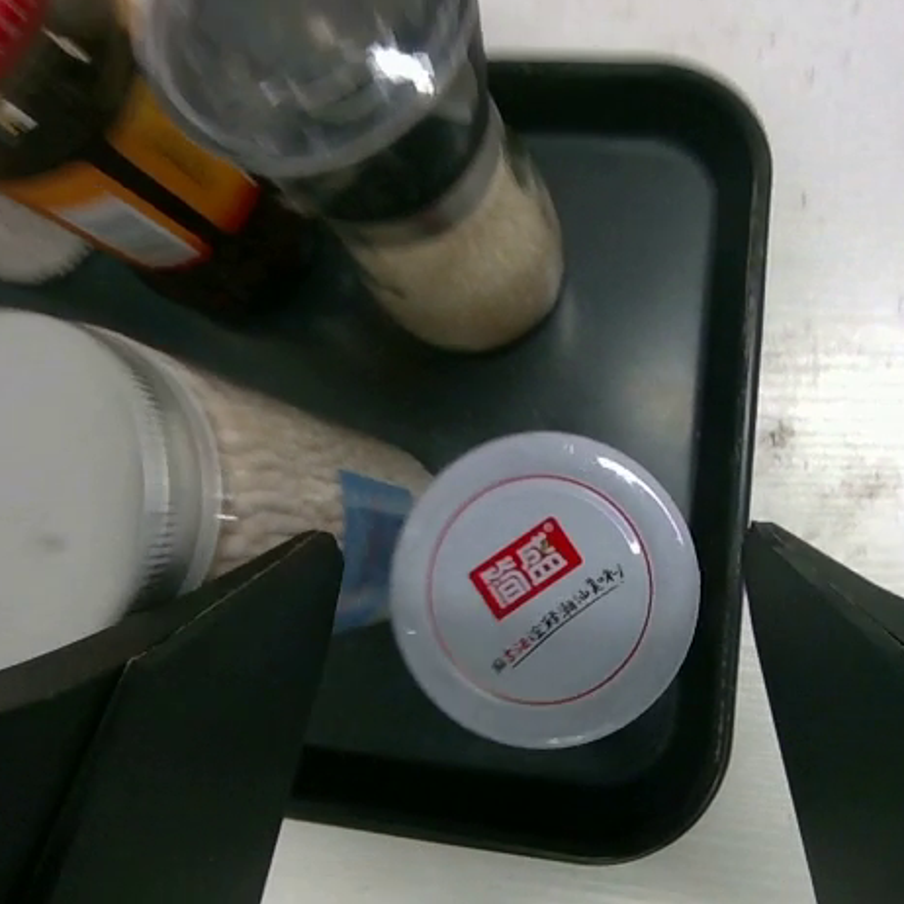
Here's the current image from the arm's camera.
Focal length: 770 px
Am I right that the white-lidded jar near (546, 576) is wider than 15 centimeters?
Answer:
no
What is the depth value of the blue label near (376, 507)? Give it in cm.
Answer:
18.0 centimeters
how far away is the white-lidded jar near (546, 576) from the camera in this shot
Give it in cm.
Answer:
15.1 centimeters
